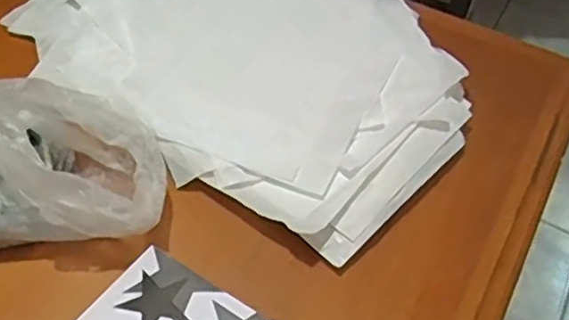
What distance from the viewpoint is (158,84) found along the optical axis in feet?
2.348

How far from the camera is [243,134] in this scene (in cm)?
68.4

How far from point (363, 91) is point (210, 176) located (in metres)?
0.199

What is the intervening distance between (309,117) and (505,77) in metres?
0.237

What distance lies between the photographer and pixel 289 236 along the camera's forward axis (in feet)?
2.071

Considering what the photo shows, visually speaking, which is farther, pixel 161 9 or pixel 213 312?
pixel 161 9

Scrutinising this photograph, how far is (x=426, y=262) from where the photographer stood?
25.41 inches

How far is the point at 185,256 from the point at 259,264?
0.230 feet

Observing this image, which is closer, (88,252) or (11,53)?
(88,252)

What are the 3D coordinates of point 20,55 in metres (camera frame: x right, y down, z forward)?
(-0.313, -0.123, 0.774)

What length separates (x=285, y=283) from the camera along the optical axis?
62.5cm

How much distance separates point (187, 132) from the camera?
0.681 metres

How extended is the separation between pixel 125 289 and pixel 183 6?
0.416 metres

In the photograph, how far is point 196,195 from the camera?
2.141 ft

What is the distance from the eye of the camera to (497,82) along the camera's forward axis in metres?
0.775

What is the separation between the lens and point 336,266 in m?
0.619

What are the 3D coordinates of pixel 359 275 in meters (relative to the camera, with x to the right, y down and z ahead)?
(0.067, 0.105, 0.621)

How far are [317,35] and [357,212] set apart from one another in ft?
0.814

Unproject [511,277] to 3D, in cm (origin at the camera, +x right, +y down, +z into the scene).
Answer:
(20.9, 10.9, 65.0)

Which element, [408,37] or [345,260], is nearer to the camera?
[345,260]

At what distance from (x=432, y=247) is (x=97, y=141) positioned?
0.338 meters

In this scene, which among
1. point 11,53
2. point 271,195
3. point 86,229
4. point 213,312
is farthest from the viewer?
point 11,53

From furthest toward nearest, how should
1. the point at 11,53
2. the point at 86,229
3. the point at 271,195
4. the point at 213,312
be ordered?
the point at 11,53 → the point at 271,195 → the point at 86,229 → the point at 213,312
